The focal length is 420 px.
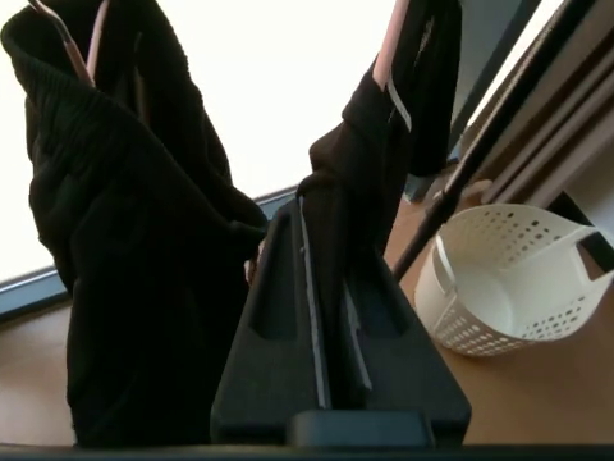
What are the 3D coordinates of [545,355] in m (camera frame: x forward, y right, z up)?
(1.293, 0.726, -0.381)

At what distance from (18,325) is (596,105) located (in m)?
1.74

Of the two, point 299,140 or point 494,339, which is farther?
point 299,140

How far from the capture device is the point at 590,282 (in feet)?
3.49

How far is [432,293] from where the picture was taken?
1135mm

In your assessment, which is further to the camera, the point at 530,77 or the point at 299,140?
the point at 299,140

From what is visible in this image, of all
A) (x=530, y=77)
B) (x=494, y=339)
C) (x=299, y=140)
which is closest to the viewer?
(x=530, y=77)

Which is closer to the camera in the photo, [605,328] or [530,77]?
[530,77]

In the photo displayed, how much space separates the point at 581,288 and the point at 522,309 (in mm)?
213

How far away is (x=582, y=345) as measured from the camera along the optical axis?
1.32 metres

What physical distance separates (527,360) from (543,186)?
1.772 ft

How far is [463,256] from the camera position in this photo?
1342 millimetres

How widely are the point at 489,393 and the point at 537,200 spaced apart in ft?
2.06

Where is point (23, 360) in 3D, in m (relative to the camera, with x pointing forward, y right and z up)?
(1.186, -0.854, -0.391)

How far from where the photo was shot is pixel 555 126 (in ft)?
3.82

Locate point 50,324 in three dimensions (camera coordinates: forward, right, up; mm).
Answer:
(1247, -807, -296)

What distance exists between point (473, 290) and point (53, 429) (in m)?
1.31

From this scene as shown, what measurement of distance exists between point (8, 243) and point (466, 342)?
1.34 m

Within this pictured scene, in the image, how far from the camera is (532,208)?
1154 millimetres

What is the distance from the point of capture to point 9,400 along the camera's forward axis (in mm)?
1128

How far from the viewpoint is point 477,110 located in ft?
4.34

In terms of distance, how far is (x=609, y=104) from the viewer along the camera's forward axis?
3.465 feet

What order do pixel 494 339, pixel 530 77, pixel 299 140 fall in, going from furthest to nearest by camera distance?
pixel 299 140, pixel 494 339, pixel 530 77
